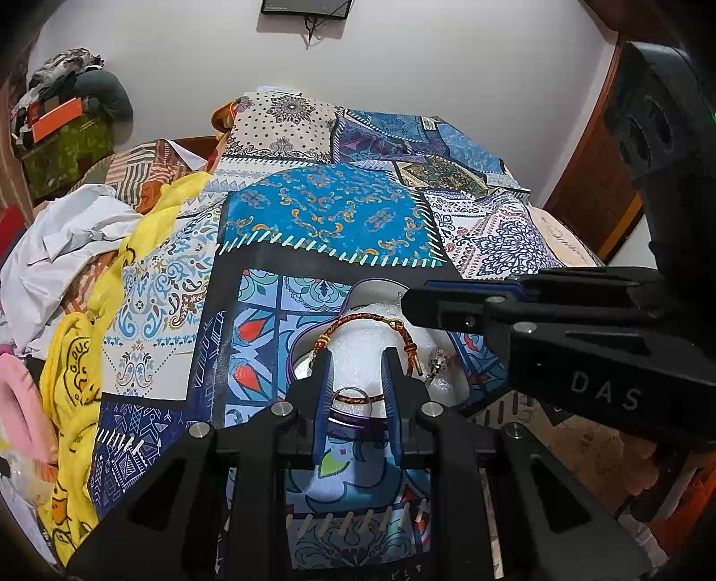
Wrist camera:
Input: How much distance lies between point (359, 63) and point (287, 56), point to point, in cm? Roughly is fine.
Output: ~36 centimetres
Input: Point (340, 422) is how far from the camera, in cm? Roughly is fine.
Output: ~12 centimetres
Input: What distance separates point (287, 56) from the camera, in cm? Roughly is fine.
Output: ~94 centimetres
